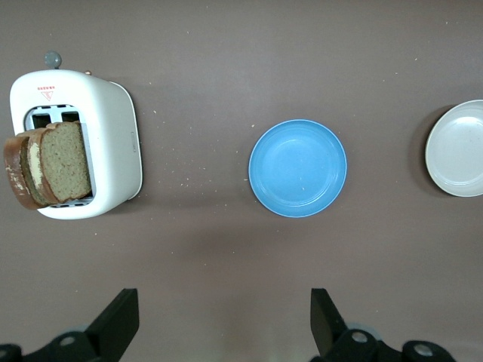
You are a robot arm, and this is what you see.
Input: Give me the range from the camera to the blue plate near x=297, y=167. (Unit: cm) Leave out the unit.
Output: 60.3
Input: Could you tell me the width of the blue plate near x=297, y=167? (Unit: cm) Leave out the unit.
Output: 19.9
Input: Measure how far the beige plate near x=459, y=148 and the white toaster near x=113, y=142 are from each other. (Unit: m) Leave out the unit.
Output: 0.670
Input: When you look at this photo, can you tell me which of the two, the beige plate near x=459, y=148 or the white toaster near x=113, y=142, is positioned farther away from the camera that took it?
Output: beige plate
